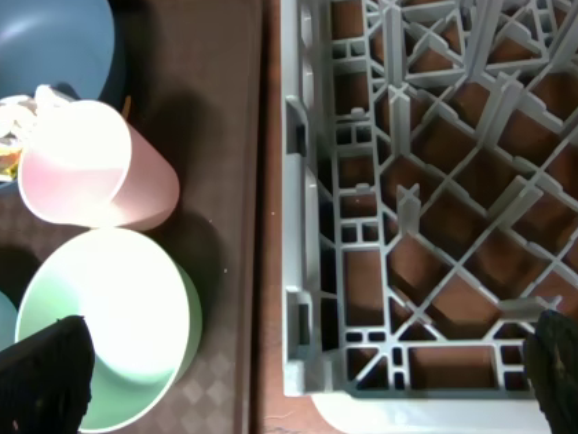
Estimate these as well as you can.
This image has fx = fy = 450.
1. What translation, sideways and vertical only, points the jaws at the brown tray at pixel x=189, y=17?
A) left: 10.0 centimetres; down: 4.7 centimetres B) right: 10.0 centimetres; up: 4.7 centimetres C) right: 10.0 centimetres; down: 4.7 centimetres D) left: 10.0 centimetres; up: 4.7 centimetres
D) left: 10.0 centimetres; up: 4.7 centimetres
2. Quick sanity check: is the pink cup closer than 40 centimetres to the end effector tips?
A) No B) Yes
B) Yes
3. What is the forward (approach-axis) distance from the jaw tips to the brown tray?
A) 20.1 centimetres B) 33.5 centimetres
B) 33.5 centimetres
